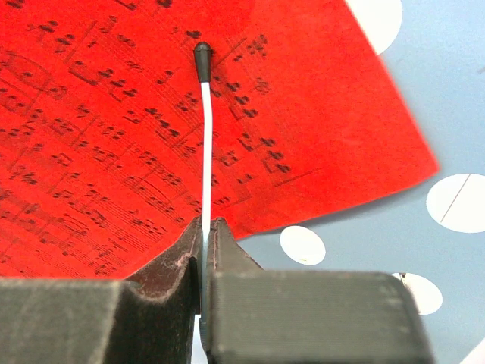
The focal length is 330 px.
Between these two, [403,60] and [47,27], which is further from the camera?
[47,27]

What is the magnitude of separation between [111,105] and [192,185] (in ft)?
0.161

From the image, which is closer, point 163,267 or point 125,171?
point 163,267

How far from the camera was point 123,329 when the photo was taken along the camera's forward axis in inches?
1.29

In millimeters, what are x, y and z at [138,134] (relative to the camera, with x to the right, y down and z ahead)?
(-45, -20, 140)

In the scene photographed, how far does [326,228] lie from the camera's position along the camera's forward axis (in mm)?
134

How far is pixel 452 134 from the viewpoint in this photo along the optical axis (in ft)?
0.317

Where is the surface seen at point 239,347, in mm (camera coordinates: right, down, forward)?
(0, 15, 29)

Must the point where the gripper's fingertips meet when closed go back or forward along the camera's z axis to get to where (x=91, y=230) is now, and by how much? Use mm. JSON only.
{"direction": "forward", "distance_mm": 42}

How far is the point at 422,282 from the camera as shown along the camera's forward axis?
0.124 metres

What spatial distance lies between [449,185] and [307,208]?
48mm

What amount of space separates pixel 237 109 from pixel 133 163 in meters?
0.062

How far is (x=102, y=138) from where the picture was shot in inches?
5.74

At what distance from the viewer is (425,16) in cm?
8.7

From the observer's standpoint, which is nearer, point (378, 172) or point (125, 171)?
point (378, 172)

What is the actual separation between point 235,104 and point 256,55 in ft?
0.062

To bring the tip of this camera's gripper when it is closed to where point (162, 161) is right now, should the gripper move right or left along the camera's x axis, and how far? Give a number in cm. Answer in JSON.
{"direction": "left", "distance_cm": 2.0}

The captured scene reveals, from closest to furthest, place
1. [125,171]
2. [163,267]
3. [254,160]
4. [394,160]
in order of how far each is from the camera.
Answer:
[163,267]
[394,160]
[254,160]
[125,171]

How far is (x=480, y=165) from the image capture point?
0.097 m

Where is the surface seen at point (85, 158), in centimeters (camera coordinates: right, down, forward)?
(-7.6, -1.1, 15.5)

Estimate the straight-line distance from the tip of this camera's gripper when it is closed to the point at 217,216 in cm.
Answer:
0.7

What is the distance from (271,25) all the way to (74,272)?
0.207 metres

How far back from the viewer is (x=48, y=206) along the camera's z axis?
182mm

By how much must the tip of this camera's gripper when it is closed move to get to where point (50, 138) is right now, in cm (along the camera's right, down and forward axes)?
(-7.5, -3.9, 0.2)

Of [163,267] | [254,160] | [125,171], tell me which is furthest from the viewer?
[125,171]

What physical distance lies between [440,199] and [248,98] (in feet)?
0.230

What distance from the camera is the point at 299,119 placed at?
11.3cm
